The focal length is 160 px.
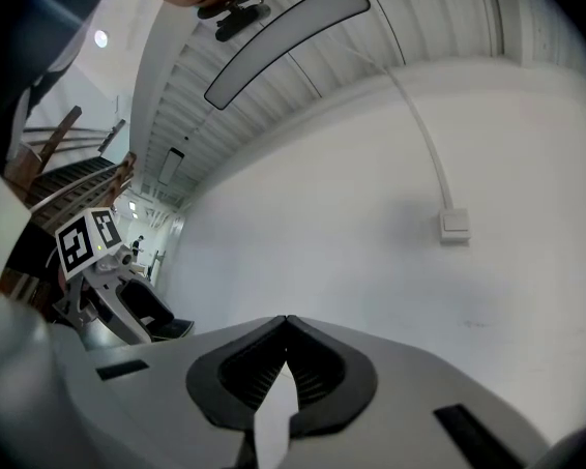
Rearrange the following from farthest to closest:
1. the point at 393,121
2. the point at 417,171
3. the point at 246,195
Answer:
the point at 246,195 > the point at 393,121 > the point at 417,171

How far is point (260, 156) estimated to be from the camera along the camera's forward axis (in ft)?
4.196

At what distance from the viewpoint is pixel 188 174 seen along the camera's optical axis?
8.120 feet

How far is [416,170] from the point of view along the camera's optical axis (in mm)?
463

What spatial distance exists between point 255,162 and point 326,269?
1169 mm

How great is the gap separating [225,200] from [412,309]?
5.093 ft

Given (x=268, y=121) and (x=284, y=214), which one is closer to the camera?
(x=284, y=214)

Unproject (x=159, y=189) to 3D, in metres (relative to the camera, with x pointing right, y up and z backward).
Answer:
(-3.069, 1.079, -2.903)

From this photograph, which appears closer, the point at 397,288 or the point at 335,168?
the point at 397,288

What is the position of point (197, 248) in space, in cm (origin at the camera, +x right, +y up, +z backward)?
(-100.4, -14.4, -147.6)

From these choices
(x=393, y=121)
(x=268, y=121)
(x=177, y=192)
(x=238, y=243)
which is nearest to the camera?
(x=393, y=121)

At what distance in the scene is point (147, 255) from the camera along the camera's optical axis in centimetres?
305.3

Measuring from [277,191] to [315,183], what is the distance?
10.29 inches

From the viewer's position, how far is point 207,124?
4.771 feet

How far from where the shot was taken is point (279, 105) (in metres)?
1.205

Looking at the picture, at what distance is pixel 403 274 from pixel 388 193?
288 millimetres

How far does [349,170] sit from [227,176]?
1.478 meters

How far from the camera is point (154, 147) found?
179.2 cm

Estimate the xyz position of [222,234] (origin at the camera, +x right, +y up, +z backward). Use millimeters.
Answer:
(-574, 4, -1199)

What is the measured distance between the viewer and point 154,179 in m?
2.628

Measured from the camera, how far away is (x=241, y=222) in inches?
41.77

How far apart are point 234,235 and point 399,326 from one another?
1.034m

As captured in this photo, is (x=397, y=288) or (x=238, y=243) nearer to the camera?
(x=397, y=288)
